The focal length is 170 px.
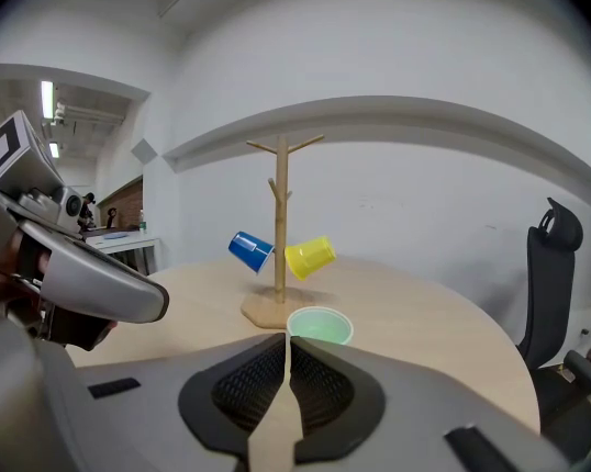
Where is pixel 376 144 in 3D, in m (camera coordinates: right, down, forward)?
(0.394, -0.452, 0.725)

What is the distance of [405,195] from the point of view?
2.304ft

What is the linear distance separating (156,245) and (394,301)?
1.591 metres

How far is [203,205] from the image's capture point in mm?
1199

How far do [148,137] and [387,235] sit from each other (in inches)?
75.32

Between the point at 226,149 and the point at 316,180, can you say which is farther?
the point at 226,149

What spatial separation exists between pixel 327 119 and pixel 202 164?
3.210ft

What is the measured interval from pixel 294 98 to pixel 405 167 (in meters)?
0.623

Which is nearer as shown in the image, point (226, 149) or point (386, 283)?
point (386, 283)

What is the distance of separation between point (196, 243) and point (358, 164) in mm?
1332

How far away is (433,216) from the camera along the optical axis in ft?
2.163

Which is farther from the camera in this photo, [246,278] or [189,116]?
[189,116]

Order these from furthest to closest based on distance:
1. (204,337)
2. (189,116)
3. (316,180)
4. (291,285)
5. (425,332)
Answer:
(189,116) > (316,180) > (291,285) > (425,332) > (204,337)

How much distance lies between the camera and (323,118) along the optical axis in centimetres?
80.0

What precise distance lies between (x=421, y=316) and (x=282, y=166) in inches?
16.51

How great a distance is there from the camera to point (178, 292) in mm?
345

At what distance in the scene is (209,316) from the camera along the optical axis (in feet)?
0.896

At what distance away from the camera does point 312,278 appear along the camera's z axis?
1.655 feet

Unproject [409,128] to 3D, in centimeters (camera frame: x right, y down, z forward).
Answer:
(55.1, -52.7, 65.3)

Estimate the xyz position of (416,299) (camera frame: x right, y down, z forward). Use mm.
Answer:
(325, 162, 369)

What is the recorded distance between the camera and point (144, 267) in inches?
56.72

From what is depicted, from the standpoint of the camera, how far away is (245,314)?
0.934ft

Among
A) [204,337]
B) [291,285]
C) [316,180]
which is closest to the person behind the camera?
[204,337]
